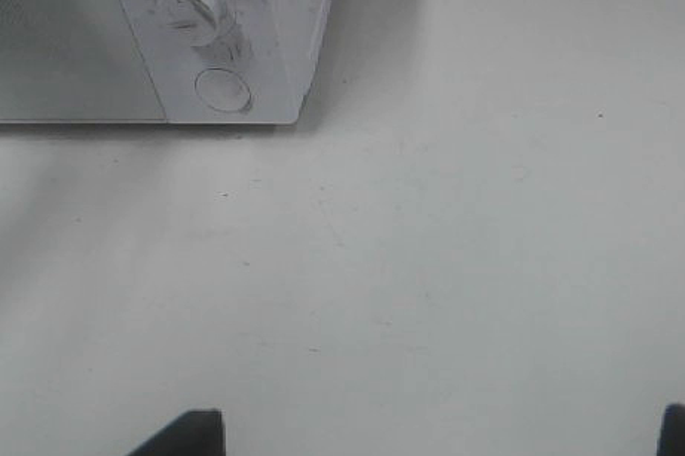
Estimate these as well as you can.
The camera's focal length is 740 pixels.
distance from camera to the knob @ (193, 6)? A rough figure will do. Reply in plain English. I'd estimate 44 centimetres.
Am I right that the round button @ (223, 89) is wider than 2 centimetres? yep
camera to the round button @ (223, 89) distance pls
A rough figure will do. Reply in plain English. 50 centimetres.
